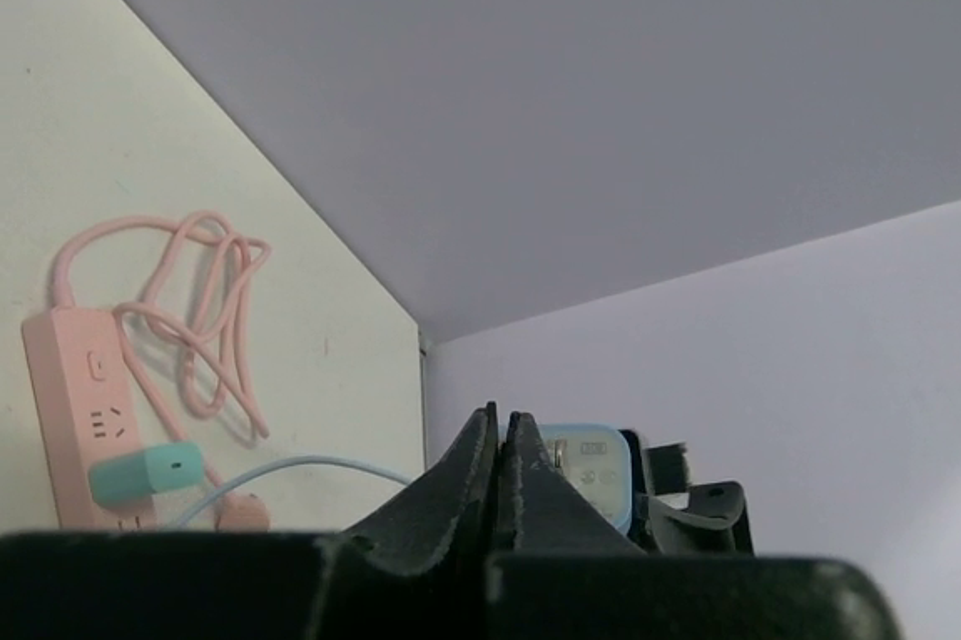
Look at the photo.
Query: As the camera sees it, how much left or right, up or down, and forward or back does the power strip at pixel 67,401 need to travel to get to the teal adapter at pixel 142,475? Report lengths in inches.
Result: 2.0 in right, 1.6 in down, 0.4 in back
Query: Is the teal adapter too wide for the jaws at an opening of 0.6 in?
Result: yes
